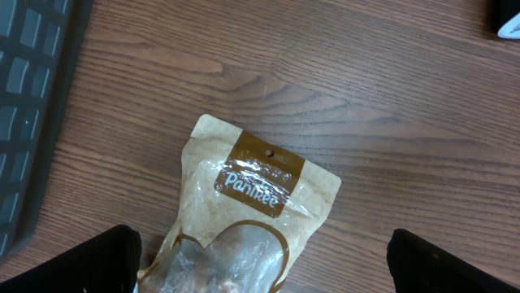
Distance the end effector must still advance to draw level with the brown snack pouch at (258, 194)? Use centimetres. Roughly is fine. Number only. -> 13
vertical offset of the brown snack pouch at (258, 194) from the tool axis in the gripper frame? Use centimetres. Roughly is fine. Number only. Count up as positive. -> -8
